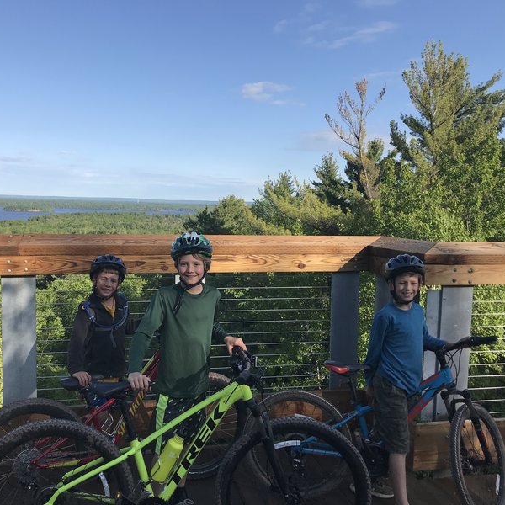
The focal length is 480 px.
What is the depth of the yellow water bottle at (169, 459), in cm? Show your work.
Opposite edges: (180, 437), (155, 482)
Actual size: about 27.1 cm
Apparent size = sqrt((180 - 155)^2 + (482 - 437)^2) = 51 px
Distance = focal length * actual size / apparent size = 480 * 27.1 / 51 = 255.1 cm
